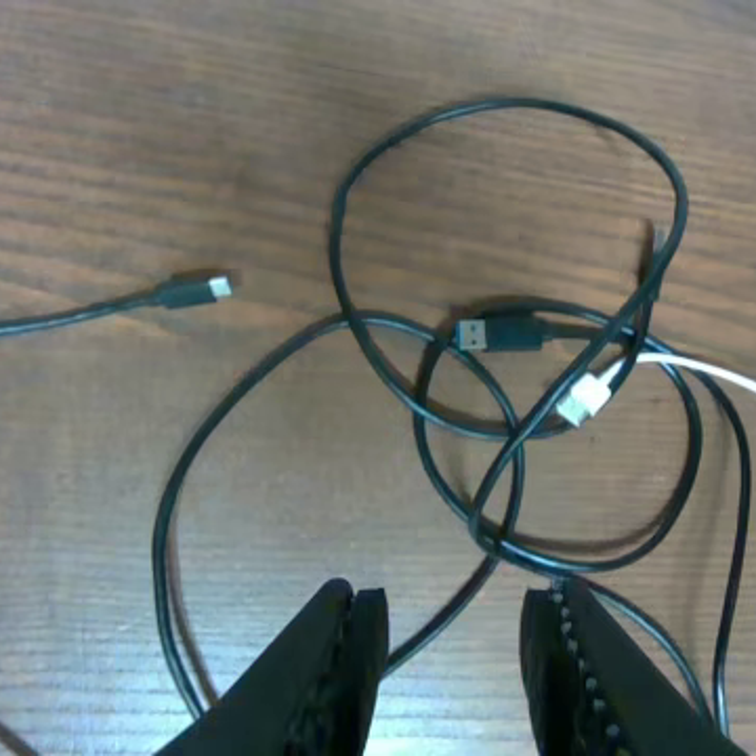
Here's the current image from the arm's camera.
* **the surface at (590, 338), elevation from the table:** 0 millimetres
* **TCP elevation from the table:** 194 millimetres
